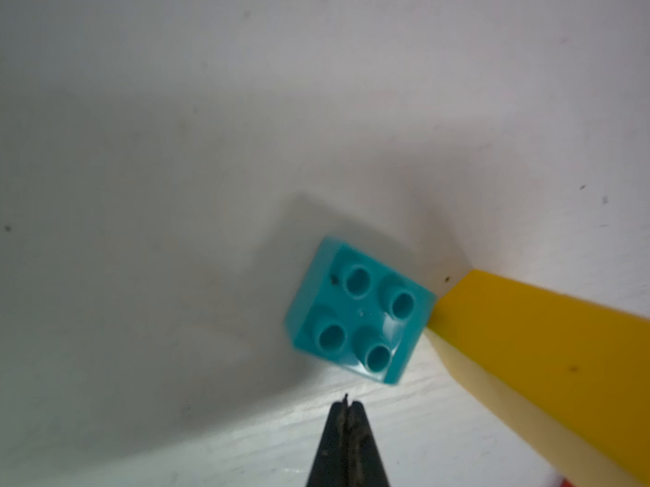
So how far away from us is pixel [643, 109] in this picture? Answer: 12.9 cm
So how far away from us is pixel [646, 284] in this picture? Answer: 14.0 cm
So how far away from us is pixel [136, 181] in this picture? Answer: 9.5 cm
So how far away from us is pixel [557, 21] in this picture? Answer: 11.5 cm
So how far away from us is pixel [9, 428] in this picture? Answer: 9.7 cm
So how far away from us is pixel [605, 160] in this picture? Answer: 12.7 cm
